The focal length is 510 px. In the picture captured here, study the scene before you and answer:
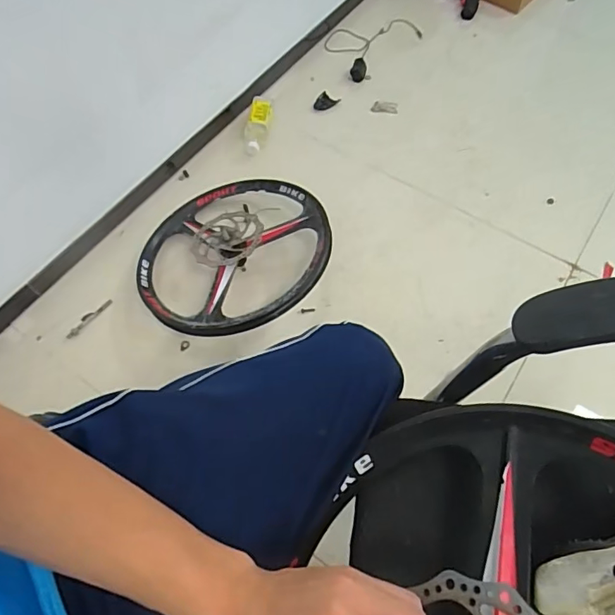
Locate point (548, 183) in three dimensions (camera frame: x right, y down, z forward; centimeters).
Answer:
(58.4, -30.0, 119.5)

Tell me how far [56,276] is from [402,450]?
931mm

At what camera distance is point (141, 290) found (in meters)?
1.057

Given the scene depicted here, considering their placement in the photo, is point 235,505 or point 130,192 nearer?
point 235,505

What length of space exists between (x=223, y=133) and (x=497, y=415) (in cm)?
113.2

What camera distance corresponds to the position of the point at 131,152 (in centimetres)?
115.9

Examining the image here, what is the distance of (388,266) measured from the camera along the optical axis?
1134 mm

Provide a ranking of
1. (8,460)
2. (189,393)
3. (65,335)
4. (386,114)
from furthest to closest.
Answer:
(386,114)
(65,335)
(189,393)
(8,460)

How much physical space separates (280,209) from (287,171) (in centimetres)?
16.8

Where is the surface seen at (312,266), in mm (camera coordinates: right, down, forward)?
(12, -80, 986)

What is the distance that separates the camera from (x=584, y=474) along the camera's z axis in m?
0.465

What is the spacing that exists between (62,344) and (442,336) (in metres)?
0.789

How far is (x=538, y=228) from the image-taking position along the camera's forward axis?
118.1cm

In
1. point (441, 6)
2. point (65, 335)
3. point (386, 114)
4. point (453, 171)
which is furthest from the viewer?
point (441, 6)

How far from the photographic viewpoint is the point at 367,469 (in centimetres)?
47.0

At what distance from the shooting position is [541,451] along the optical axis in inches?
15.45

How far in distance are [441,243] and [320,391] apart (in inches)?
30.08

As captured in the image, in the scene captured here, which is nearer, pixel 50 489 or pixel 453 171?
pixel 50 489

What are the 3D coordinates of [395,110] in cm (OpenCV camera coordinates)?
(23.8, -52.8, 134.2)

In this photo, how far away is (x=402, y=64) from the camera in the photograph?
1.504 metres

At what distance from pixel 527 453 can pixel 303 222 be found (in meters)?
0.762

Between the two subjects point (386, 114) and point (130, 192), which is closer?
point (130, 192)

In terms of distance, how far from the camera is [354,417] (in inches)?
18.44
